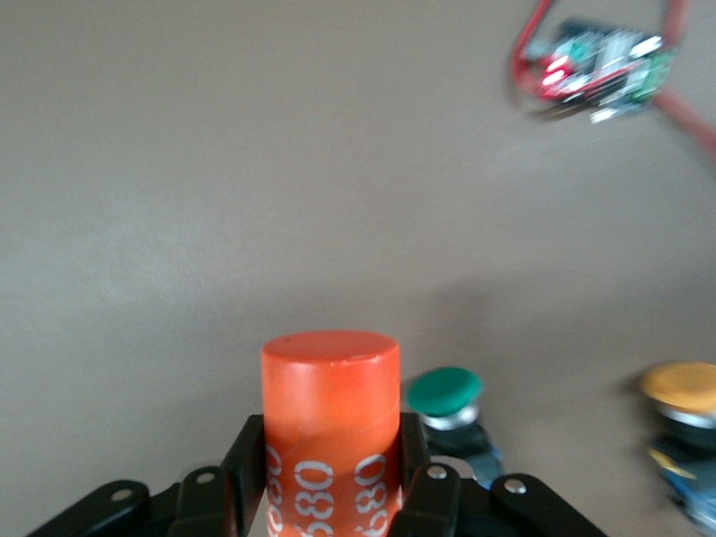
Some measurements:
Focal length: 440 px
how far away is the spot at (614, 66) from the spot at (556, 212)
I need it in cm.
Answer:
7.2 cm
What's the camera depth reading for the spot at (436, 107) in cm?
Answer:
22.3 cm
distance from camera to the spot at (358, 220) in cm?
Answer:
23.4 cm
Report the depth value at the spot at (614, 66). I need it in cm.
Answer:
20.4 cm
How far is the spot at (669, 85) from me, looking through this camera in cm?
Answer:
21.1 cm
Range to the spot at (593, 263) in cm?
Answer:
22.5 cm
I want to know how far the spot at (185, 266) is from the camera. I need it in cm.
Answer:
24.6 cm
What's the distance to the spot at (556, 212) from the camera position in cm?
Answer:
22.3 cm
